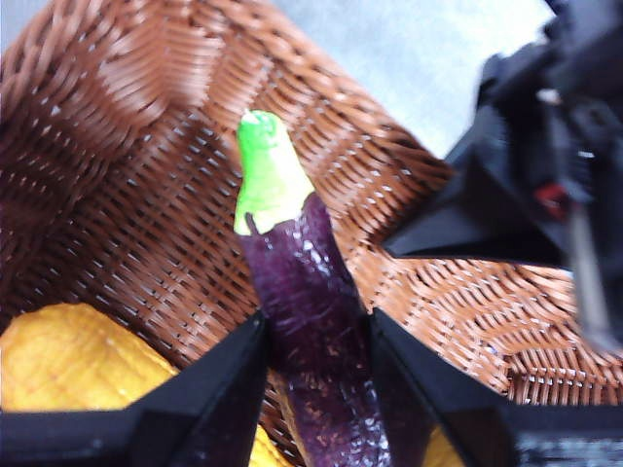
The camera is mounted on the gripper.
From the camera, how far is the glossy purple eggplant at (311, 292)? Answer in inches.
Maybe 4.6 inches.
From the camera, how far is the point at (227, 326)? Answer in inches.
Maybe 8.3 inches.
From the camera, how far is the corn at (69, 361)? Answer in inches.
Maybe 6.9 inches.
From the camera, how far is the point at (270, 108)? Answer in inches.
Maybe 8.4 inches.
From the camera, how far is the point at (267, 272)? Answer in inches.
Maybe 4.6 inches.
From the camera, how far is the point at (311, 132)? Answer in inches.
Maybe 8.3 inches.
